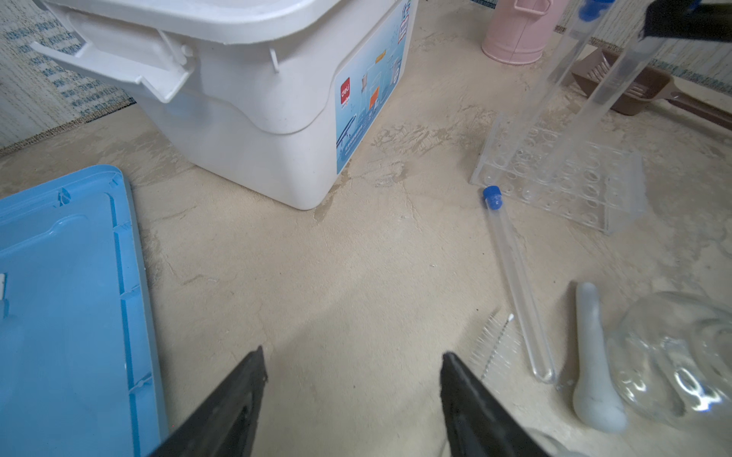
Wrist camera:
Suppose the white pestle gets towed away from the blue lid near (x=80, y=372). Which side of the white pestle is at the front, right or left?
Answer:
right
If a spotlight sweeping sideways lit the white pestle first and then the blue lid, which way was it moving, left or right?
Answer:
left
